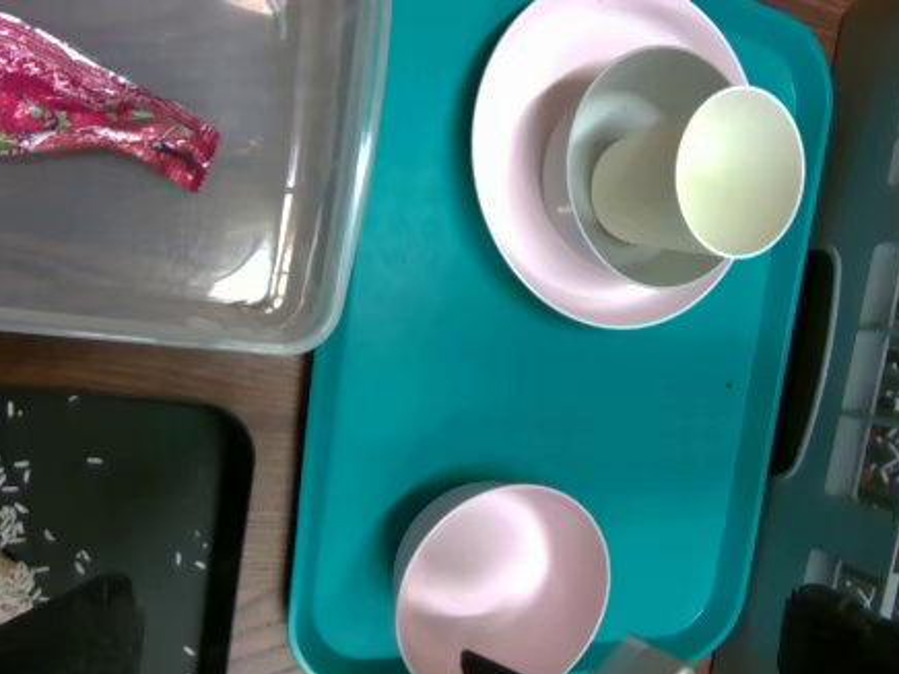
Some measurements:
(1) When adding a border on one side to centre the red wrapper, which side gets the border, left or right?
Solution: left
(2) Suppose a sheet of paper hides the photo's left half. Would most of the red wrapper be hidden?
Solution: yes
